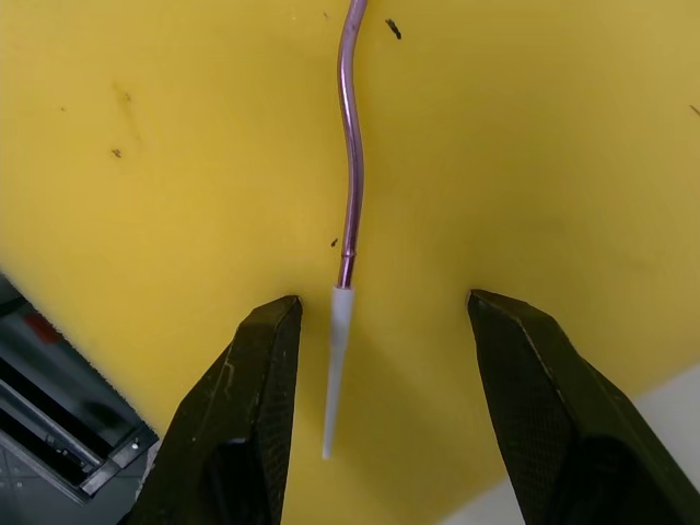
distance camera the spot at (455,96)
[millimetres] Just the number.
88
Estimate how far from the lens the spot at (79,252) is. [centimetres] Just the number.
9.6
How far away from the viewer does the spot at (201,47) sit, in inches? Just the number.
3.4
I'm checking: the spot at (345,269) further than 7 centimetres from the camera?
Yes.
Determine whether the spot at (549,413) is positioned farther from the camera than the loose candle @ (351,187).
No.
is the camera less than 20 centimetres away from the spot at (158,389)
Yes.
